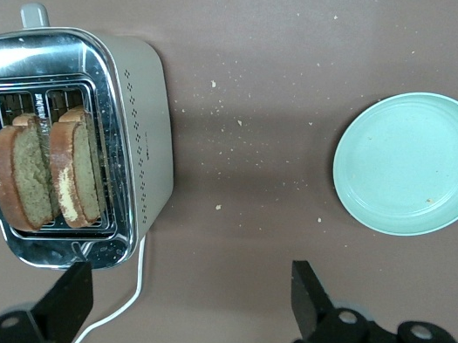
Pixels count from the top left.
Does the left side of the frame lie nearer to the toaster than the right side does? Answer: yes
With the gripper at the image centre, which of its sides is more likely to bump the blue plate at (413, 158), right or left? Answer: right
